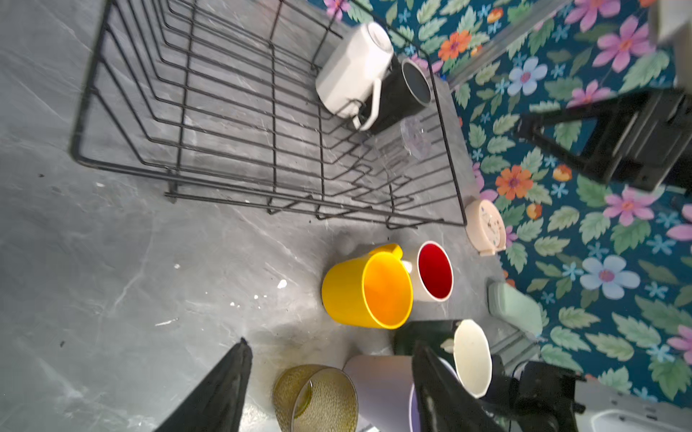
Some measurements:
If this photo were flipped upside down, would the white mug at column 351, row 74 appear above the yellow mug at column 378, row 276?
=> no
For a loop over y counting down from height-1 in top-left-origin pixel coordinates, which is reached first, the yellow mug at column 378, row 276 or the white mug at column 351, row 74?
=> the yellow mug
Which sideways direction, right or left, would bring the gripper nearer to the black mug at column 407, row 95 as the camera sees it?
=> right
